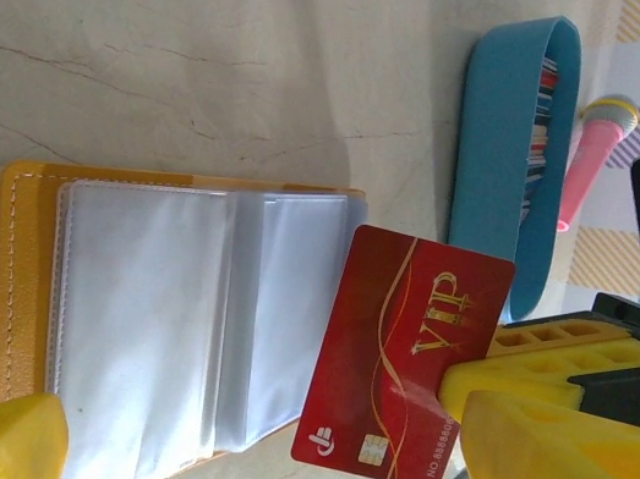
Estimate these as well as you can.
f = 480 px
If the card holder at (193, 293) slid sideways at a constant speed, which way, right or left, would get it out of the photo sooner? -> left
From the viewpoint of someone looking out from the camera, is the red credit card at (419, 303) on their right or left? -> right
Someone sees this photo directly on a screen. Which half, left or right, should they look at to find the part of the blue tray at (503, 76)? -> right
